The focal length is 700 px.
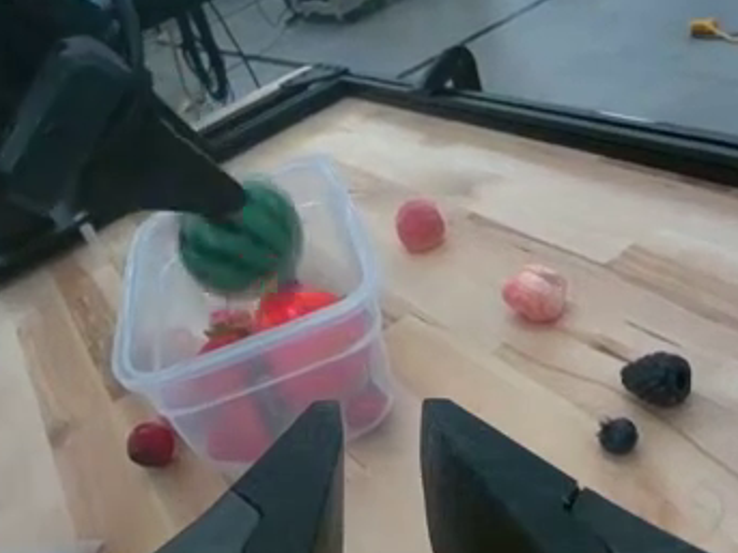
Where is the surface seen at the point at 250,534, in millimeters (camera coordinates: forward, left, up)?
(63, 11, -24)

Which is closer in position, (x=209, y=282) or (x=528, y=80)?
(x=209, y=282)

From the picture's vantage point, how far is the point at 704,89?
242.3cm

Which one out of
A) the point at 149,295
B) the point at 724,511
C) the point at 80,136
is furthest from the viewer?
the point at 149,295

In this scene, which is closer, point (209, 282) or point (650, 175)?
point (209, 282)

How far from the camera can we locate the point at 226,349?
27.6 cm

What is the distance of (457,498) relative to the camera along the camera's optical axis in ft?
0.277

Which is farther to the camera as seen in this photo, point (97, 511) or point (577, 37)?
point (577, 37)

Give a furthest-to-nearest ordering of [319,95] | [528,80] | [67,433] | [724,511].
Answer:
[528,80], [319,95], [67,433], [724,511]

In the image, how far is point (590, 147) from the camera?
1.654 ft

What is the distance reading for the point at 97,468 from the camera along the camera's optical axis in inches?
14.63

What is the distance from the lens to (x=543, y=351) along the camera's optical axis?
351 millimetres

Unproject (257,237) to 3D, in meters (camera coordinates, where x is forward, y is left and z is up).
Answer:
(0.320, 0.052, 0.018)

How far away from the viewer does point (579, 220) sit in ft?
1.440

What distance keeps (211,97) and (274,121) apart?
81.9 cm

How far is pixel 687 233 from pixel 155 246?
0.297 metres

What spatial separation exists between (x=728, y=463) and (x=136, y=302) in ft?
0.870

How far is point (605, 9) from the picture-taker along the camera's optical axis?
3350 mm

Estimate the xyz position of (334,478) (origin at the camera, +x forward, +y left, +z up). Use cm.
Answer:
(7.9, 0.4, -2.3)

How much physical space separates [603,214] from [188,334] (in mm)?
258

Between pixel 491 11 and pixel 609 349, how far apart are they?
3.724m

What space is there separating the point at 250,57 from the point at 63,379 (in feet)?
14.394

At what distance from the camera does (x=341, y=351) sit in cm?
29.3
